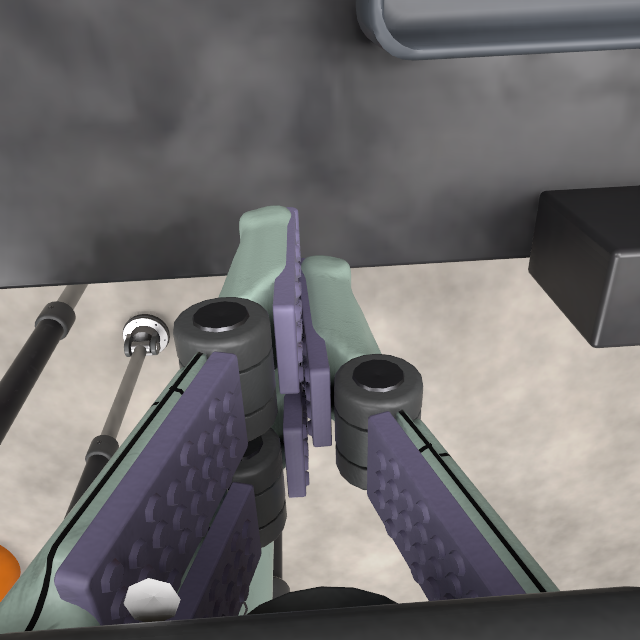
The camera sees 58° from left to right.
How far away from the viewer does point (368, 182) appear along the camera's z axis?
18.4cm

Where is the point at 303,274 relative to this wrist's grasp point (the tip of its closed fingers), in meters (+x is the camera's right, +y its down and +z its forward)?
(0.001, -0.011, 0.001)

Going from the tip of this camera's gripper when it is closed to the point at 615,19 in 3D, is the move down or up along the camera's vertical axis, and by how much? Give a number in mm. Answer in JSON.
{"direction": "up", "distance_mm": 83}

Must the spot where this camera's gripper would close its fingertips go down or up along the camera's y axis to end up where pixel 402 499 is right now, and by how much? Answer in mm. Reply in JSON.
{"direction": "down", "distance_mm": 25}

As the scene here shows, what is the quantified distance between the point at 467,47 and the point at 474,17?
0.108 feet

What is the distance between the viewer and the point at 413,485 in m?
0.078

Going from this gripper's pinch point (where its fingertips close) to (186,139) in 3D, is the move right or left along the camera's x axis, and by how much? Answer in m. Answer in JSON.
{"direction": "left", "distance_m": 0.036}

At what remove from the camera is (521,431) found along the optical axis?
1466 mm

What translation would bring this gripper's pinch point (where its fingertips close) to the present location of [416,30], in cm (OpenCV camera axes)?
(3.1, -7.9, 2.5)

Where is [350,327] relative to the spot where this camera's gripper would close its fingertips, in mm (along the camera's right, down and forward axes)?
(10, 1, -20)

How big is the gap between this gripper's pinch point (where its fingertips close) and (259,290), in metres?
0.035

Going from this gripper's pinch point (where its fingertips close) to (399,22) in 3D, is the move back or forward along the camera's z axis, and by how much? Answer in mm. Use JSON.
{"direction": "forward", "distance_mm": 25}

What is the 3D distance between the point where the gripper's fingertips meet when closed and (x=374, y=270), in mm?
1092

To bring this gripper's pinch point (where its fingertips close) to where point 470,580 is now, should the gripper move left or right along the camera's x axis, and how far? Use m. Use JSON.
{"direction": "right", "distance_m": 0.022}

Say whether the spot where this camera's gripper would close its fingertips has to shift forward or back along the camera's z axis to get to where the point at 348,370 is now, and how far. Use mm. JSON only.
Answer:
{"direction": "back", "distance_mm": 34}

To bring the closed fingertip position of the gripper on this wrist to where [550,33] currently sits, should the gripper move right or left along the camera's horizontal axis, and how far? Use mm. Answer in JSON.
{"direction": "right", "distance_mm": 62}

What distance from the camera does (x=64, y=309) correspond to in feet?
2.637

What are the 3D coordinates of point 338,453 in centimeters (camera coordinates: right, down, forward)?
(0.3, 2.4, 10.2)

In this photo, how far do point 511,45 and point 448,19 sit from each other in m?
0.032

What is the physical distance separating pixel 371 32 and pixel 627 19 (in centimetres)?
7.7
